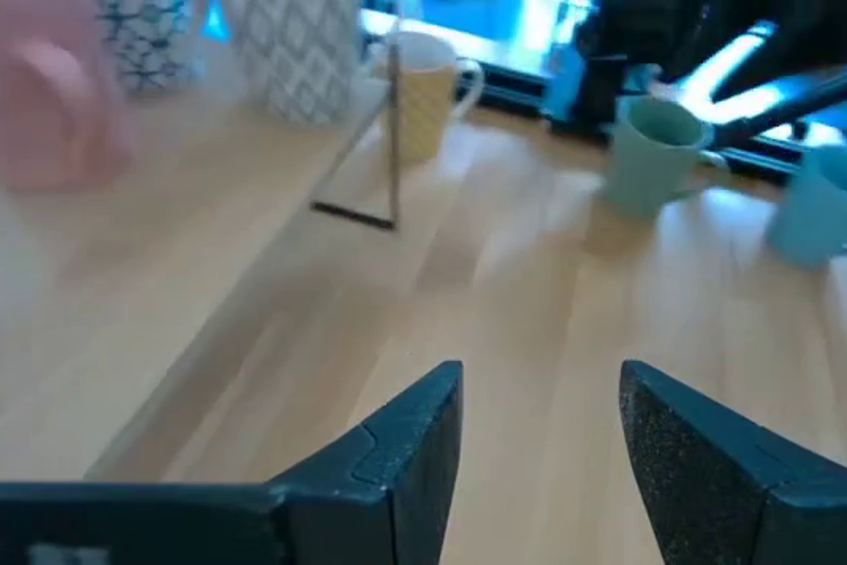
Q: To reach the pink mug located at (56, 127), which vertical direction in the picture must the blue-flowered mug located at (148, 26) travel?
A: Down
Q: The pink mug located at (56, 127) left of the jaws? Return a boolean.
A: True
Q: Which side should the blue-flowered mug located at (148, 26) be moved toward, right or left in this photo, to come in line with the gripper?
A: Right
